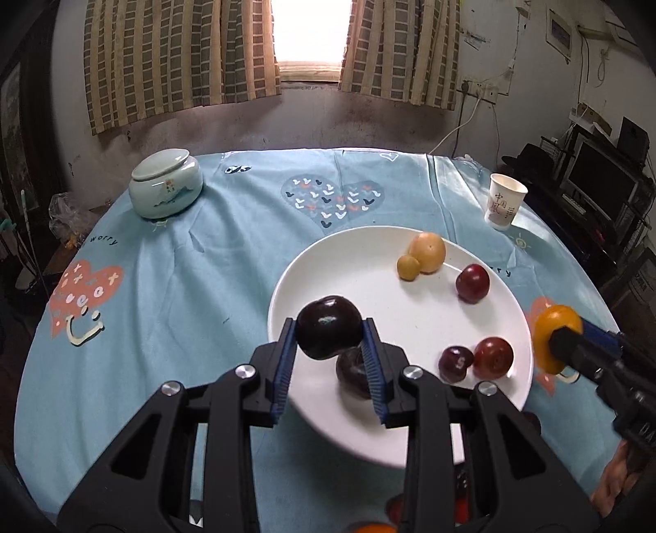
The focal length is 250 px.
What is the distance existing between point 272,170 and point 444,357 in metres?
0.41

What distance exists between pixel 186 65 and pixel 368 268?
89.6 cm

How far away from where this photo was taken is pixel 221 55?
0.57 metres

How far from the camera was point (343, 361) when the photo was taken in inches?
6.86

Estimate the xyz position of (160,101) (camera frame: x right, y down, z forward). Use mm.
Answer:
(-656, -621, 681)

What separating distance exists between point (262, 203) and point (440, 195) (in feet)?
1.06

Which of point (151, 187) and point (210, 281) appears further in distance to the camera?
point (151, 187)

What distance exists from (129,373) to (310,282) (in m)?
0.21

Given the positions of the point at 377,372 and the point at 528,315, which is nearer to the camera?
the point at 377,372

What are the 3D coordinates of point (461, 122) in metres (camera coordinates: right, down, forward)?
(0.603, -0.618, 0.894)

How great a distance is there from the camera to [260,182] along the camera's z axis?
40.6 cm

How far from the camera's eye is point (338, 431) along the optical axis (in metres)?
0.14

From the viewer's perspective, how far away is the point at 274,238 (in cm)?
31.7

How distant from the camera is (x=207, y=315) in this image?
228mm

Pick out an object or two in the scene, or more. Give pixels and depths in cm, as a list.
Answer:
- white plate (312, 267): 25.0 cm

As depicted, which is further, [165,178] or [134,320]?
[165,178]

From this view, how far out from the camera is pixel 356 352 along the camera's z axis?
179 mm

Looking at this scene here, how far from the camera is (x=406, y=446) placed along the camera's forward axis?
0.456 feet
